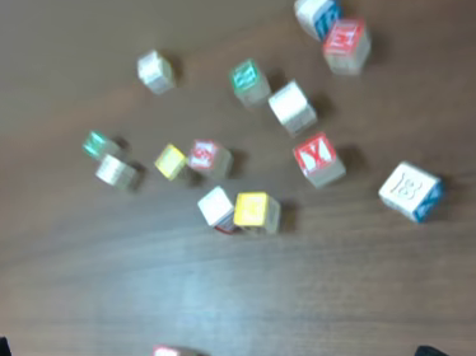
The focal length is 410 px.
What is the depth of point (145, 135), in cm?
53.7
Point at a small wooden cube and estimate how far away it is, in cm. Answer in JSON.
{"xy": [410, 193], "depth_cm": 30.5}
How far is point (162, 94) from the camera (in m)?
0.544
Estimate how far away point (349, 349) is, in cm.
32.3
